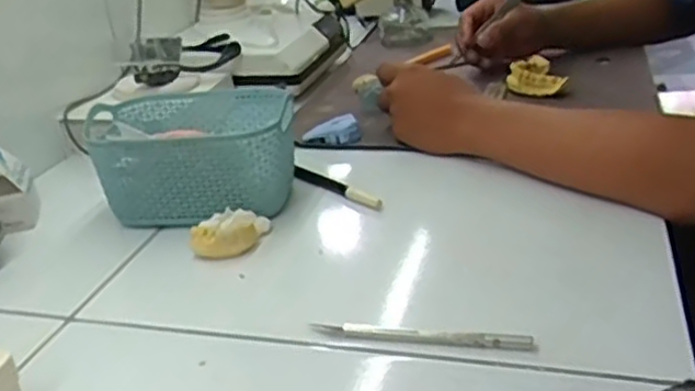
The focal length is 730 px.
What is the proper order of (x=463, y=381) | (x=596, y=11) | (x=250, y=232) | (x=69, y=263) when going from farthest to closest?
(x=596, y=11)
(x=69, y=263)
(x=250, y=232)
(x=463, y=381)

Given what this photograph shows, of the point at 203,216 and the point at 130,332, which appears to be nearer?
the point at 130,332

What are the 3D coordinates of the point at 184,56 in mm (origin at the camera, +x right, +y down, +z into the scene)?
(-185, -158, 831)

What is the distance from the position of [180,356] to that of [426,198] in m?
0.277

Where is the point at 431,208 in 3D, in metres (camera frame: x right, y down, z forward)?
(0.074, 0.011, 0.640)

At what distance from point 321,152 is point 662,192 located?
322 mm

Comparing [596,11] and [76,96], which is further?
[596,11]

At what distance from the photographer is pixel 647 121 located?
1.797ft

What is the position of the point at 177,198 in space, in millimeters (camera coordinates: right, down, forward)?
(-139, 2, 594)

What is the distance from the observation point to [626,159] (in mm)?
550

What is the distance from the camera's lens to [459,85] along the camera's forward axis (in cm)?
67.3

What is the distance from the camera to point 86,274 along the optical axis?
0.658m

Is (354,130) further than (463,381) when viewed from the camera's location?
Yes

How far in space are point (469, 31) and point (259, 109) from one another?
303mm

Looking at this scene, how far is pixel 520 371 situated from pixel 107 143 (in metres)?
0.358

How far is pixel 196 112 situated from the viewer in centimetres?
67.3

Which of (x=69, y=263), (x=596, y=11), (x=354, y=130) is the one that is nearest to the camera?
(x=69, y=263)

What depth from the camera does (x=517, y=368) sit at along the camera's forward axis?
41.8 cm

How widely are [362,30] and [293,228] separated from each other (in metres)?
0.616

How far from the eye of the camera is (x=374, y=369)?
1.407 ft

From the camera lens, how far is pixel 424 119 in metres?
0.696

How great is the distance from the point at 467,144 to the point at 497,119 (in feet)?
0.134

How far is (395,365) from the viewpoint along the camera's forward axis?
16.81 inches
